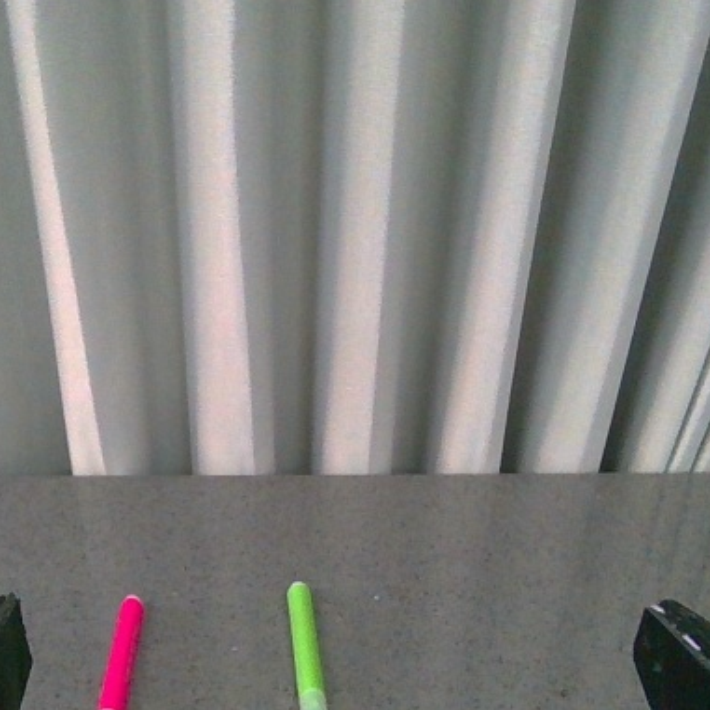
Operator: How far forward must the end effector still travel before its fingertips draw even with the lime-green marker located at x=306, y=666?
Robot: 9.8 in
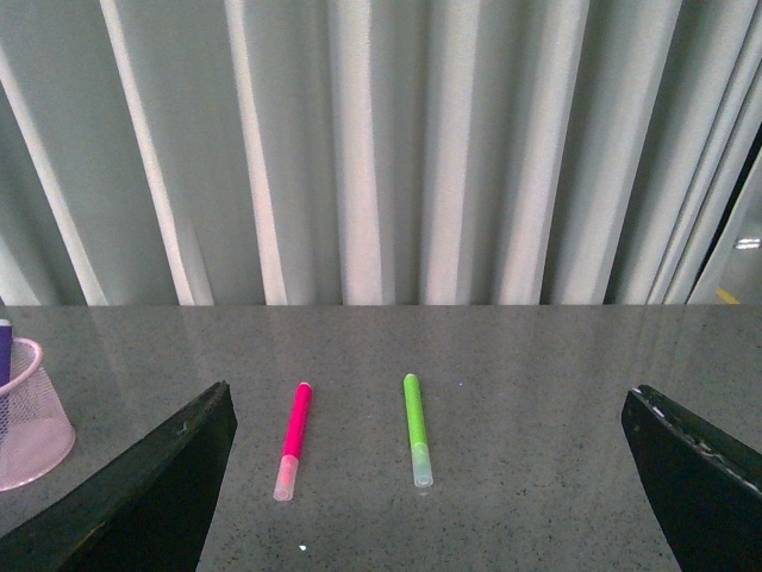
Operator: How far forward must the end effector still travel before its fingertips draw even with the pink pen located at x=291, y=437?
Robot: 9.2 in
